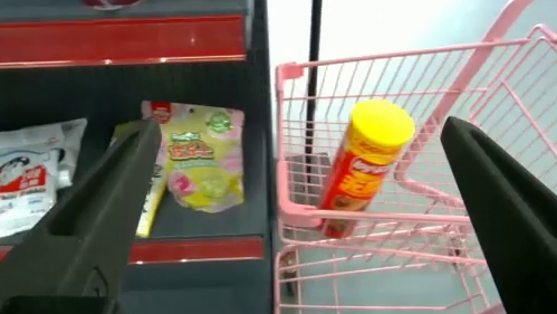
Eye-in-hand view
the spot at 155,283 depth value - 99.0 cm
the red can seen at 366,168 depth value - 42.7 cm
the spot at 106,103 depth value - 77.6 cm
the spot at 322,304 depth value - 104.1 cm
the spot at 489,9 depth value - 221.1 cm
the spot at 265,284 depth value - 99.0 cm
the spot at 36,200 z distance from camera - 66.3 cm
